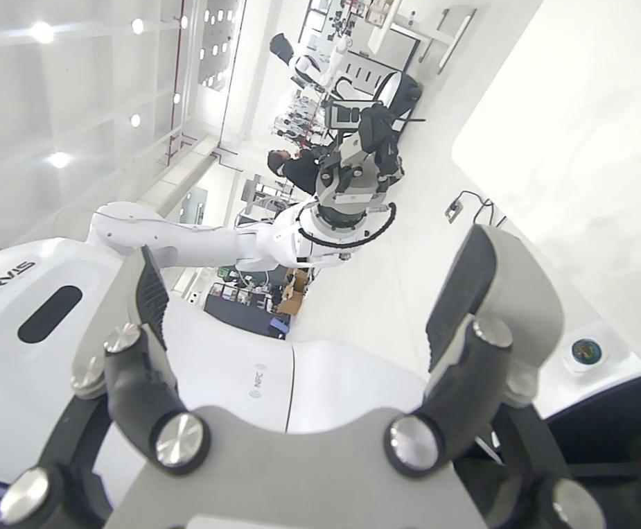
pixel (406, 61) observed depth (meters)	3.05
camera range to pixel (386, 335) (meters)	2.25
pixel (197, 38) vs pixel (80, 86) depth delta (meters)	1.65
